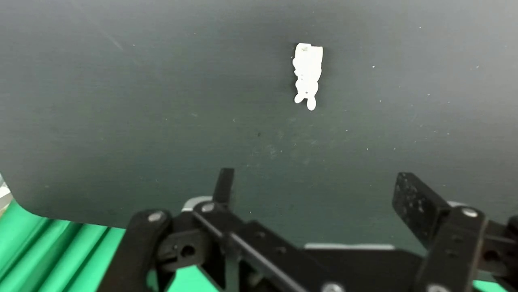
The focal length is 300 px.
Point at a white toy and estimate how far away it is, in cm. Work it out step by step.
Pixel: (308, 54)
Opposite edges: (304, 99), (309, 43)
Span in pixels = sqrt((309 - 304)^2 + (99 - 43)^2) = 56 px
True span: about 7.9 cm
Depth = focal length * true span / span in pixels = 300 * 7.9 / 56 = 42.3 cm
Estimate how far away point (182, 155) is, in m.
0.57
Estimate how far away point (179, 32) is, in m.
0.43
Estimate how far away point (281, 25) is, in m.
0.42
